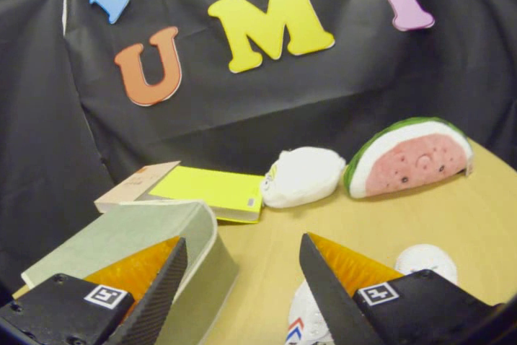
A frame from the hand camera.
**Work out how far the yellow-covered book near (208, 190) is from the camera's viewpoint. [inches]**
I'd say 20.1 in.

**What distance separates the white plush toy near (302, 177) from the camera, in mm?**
The white plush toy near (302, 177) sits about 444 mm away.

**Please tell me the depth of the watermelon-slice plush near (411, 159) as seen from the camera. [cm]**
35.4 cm from the camera.

